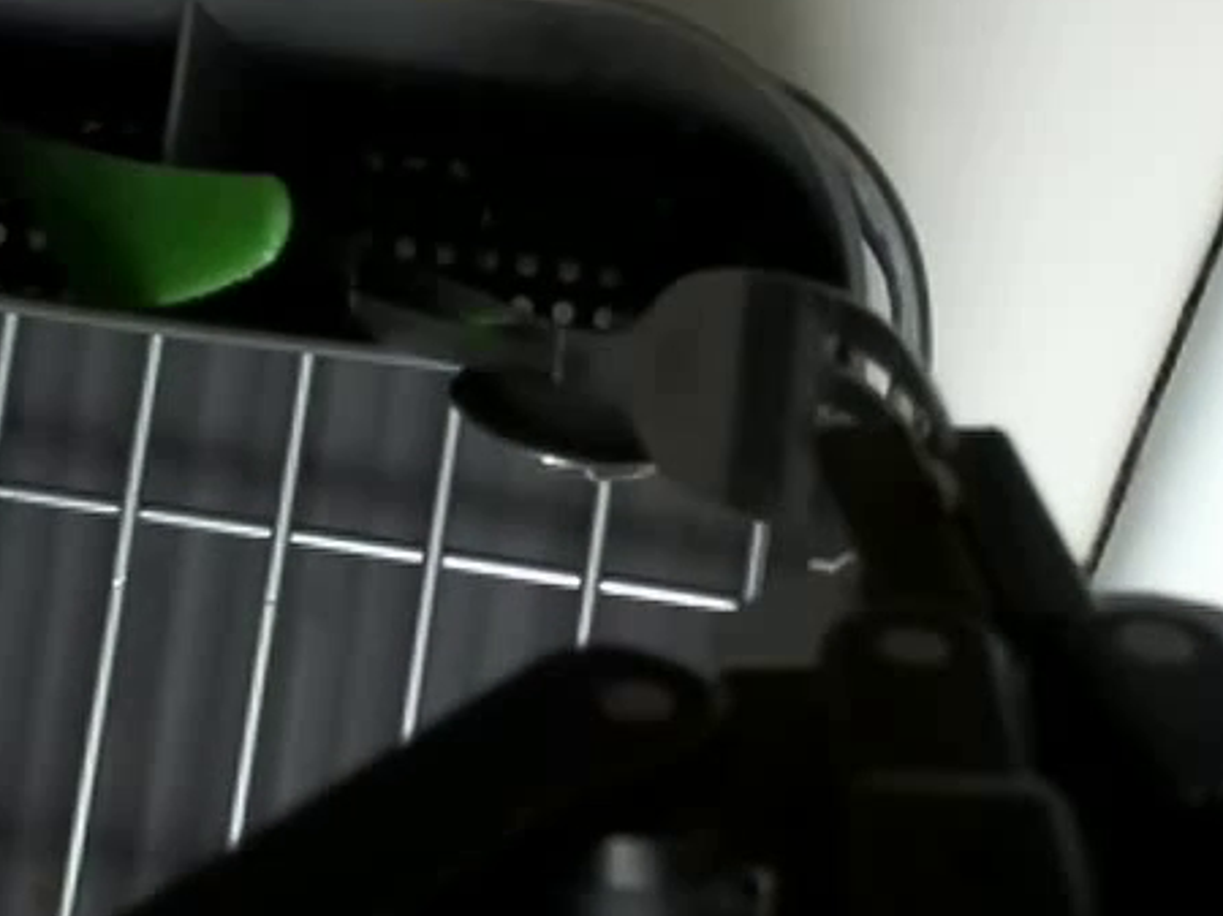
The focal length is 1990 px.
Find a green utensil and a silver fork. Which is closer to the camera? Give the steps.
Green utensil: pixel (180, 226), depth: about 27.9 cm
Silver fork: pixel (746, 368), depth: about 20.8 cm
Depths: 20.8 < 27.9
Closer to the camera: silver fork
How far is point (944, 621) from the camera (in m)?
0.13
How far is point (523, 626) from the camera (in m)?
0.38
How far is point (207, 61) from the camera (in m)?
0.30
